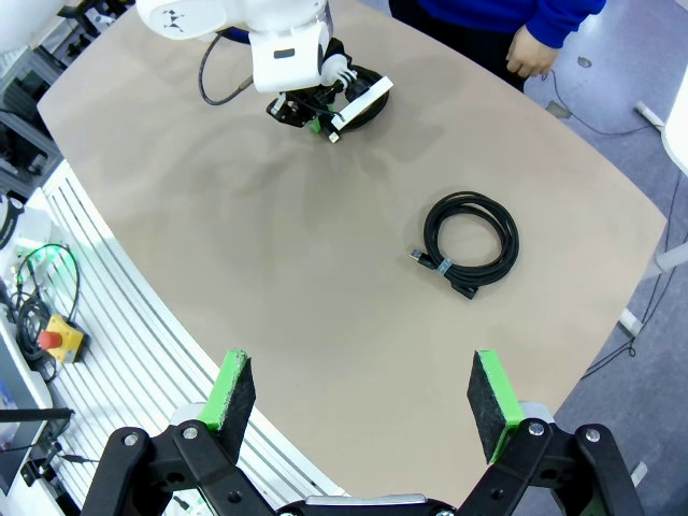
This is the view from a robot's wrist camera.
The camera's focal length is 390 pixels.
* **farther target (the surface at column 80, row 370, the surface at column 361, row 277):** the surface at column 80, row 370
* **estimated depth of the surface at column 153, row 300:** 68.4 centimeters
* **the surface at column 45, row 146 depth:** 150.9 centimeters
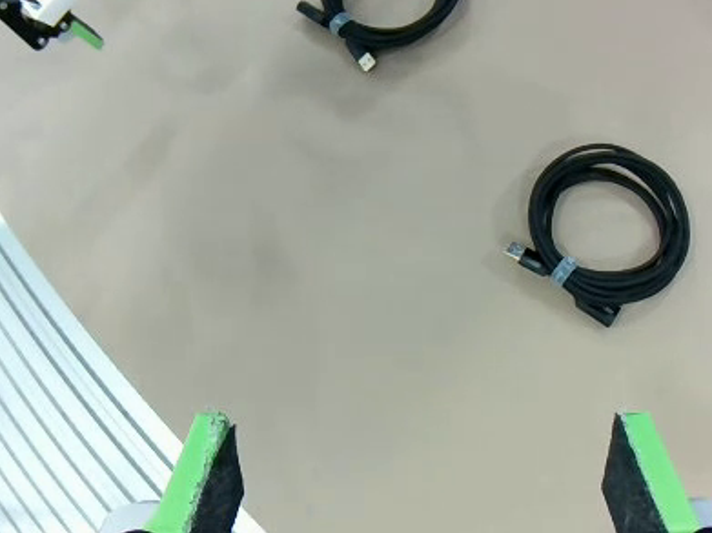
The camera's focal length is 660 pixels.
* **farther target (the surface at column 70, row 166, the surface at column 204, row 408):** the surface at column 70, row 166
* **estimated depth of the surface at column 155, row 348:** 52.2 centimeters
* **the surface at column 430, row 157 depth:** 51.8 centimeters
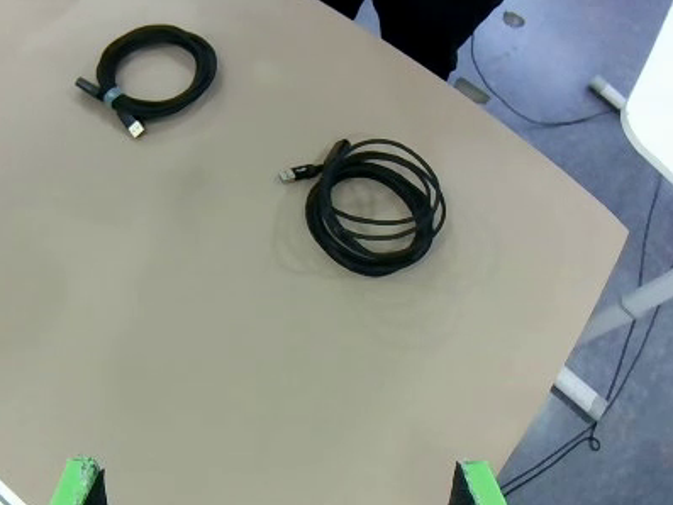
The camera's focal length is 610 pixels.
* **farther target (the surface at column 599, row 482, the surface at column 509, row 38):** the surface at column 509, row 38
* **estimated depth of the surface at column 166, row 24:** 62.3 centimeters
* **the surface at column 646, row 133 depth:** 73.7 centimeters
